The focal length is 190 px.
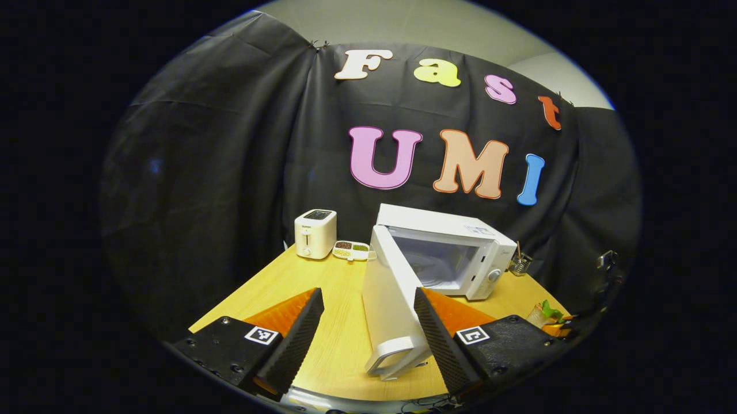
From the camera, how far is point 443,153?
68.0 centimetres

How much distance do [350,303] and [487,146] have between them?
2.743 feet

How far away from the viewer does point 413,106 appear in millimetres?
655

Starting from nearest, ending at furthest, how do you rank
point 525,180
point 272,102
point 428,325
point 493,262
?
point 428,325
point 493,262
point 272,102
point 525,180

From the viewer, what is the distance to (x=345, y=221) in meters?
0.82

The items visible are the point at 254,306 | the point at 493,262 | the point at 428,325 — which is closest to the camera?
the point at 428,325

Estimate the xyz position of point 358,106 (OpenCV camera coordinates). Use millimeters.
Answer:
(-47, -520, 685)

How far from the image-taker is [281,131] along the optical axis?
2.148 ft

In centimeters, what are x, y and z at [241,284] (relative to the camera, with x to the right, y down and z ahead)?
(-51.7, 33.9, 55.9)

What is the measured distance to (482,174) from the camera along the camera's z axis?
673 mm

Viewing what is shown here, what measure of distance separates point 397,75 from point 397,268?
894 mm

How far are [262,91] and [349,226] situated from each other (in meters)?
0.78

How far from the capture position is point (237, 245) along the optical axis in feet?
1.80

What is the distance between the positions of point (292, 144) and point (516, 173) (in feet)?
3.39

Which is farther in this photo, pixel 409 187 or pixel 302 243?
pixel 409 187

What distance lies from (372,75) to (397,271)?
906mm

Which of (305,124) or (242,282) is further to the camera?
(305,124)

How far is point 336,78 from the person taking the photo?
2.153 ft

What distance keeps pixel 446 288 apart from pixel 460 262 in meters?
0.10

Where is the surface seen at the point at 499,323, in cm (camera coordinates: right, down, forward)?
(7.2, 7.1, 6.3)

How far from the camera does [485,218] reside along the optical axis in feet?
2.37

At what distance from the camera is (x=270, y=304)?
34.0cm

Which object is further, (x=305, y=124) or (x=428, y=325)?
(x=305, y=124)
